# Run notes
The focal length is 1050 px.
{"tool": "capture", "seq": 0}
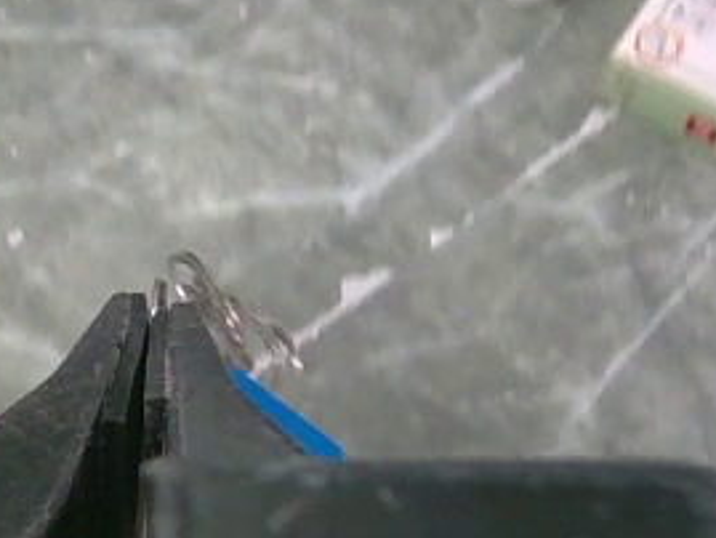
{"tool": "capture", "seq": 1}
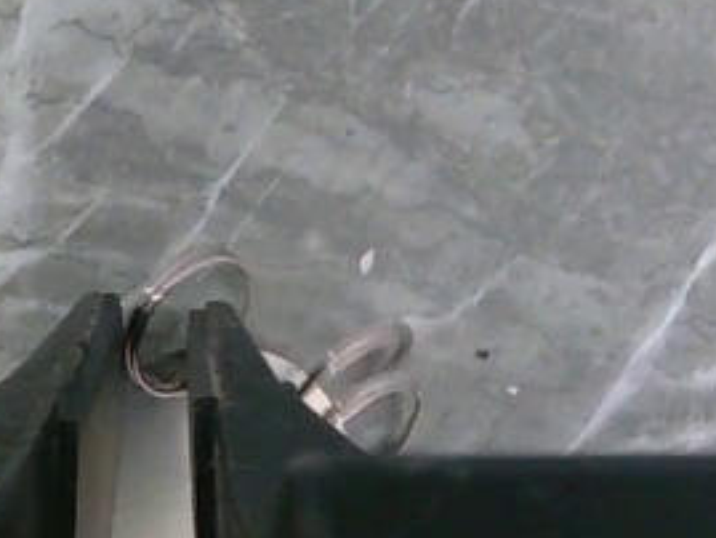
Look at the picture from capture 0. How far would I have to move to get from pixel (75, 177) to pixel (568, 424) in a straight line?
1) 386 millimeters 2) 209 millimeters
2
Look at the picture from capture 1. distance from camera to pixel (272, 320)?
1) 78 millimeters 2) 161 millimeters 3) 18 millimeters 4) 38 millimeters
2
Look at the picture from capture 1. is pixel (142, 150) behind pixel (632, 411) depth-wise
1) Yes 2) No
2
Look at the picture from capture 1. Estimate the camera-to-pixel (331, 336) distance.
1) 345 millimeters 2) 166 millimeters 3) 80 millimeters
2
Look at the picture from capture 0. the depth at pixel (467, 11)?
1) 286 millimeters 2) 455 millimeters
2
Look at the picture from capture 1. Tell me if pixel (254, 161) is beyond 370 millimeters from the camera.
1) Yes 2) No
2
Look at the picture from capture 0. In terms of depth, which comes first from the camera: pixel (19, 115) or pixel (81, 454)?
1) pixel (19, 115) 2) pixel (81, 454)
2
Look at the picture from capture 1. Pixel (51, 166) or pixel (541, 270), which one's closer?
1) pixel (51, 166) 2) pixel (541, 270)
1
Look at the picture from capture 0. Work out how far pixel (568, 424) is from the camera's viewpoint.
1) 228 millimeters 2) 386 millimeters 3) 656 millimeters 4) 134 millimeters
2
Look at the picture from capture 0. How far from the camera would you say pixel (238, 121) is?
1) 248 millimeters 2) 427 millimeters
2
